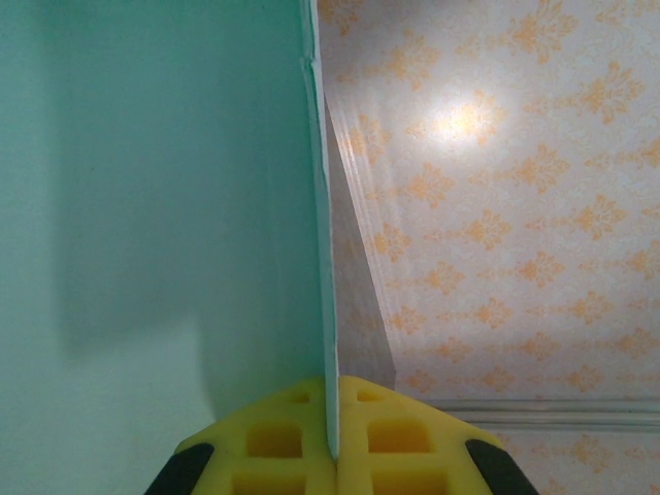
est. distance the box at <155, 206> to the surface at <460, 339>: 22in
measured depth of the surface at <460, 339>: 24in
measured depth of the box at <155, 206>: 5in
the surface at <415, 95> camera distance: 17in
